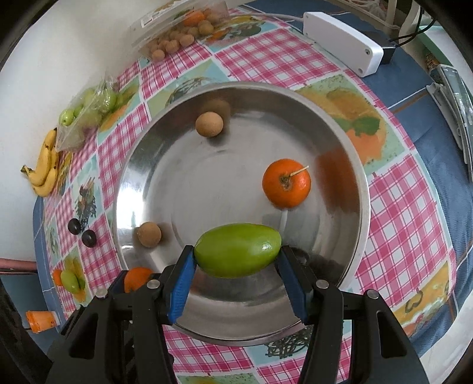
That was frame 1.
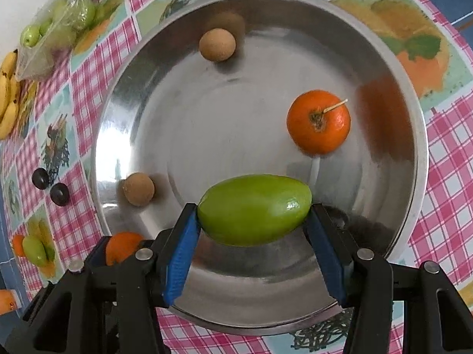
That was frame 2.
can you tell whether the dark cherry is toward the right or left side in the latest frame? Left.
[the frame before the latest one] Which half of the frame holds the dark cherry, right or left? Left.
